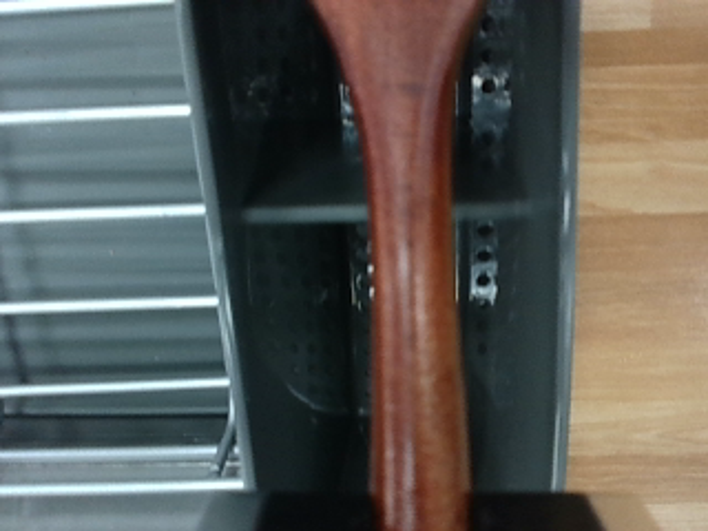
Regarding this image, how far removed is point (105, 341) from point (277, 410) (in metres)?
0.135

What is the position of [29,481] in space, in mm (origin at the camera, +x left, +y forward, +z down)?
(109, 221, 70)

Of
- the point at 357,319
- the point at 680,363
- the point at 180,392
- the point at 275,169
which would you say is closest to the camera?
the point at 275,169

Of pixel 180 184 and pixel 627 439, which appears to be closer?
pixel 180 184

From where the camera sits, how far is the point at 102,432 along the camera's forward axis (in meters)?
0.255

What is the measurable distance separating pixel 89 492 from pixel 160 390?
47 mm

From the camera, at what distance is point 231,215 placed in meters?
0.109

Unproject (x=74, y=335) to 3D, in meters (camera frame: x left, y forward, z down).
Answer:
(0.106, 0.247, 0.026)

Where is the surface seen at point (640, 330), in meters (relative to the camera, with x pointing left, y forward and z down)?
(-0.111, 0.275, 0.027)

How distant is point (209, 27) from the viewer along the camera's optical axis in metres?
0.102

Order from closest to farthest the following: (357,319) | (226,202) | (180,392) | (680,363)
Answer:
(226,202) < (357,319) < (180,392) < (680,363)

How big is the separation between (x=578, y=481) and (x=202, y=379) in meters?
0.172

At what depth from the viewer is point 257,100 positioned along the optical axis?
0.127 m

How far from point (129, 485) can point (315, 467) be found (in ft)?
0.222

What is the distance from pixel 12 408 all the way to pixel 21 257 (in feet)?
0.193

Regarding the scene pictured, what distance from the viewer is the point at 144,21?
0.208 meters

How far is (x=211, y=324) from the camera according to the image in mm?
242

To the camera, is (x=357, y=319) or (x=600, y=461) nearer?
(x=357, y=319)

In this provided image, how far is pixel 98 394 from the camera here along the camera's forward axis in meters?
0.251

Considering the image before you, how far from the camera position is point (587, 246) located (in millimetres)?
263

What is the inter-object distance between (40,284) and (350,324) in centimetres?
11.3

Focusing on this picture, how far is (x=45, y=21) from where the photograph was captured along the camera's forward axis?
210 millimetres

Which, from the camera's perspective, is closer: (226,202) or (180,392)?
(226,202)
